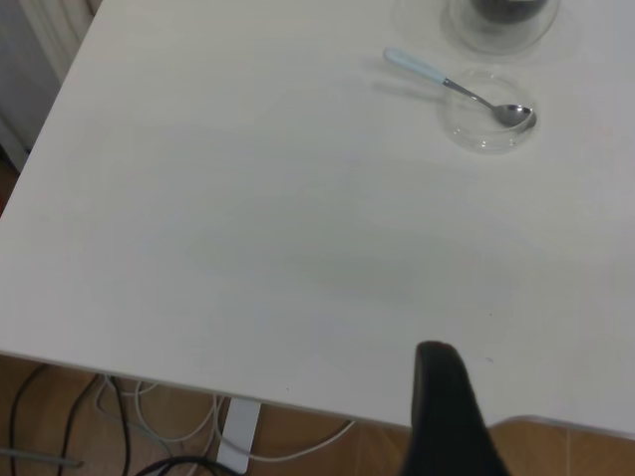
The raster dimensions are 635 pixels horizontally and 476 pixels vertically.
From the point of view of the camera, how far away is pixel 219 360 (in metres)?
0.463

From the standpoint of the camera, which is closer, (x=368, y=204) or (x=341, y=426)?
(x=368, y=204)

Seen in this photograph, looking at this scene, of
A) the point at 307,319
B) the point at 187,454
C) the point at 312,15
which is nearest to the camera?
the point at 307,319

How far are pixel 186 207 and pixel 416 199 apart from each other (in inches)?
7.72

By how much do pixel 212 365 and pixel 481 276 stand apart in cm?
22.3

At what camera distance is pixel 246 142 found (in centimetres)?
55.2

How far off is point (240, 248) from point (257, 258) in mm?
17

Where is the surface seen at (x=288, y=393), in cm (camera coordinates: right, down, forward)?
(-2.1, 11.5, 45.0)

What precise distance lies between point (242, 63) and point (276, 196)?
6.02 inches

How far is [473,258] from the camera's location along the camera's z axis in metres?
0.497

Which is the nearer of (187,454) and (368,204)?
(368,204)

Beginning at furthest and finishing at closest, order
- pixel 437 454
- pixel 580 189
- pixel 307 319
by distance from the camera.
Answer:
pixel 580 189 → pixel 307 319 → pixel 437 454

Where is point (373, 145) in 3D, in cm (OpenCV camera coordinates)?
(5.0, -8.3, 54.8)

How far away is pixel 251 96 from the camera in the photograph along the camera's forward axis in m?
0.575

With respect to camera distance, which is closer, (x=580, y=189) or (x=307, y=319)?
(x=307, y=319)

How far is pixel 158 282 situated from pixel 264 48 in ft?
0.845

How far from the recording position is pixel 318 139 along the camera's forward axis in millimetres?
553

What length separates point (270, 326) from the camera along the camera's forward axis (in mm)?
474

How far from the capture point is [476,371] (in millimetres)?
454

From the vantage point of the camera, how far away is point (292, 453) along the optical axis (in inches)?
45.36

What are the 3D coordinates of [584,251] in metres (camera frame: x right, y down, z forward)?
(0.217, 0.011, 0.498)

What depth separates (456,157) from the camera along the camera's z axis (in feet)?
1.775

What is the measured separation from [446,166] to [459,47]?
13.8cm
